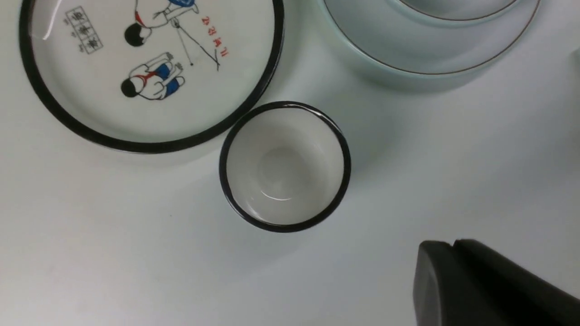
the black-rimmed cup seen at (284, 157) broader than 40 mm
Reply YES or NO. YES
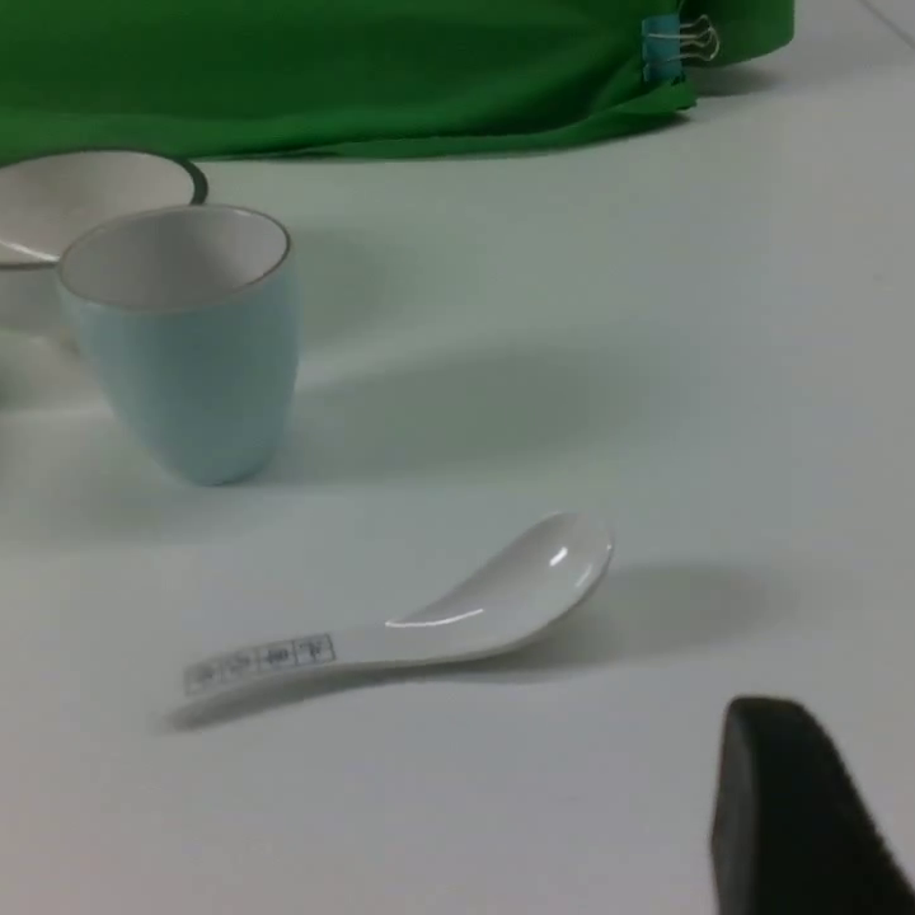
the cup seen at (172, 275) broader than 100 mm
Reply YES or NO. NO
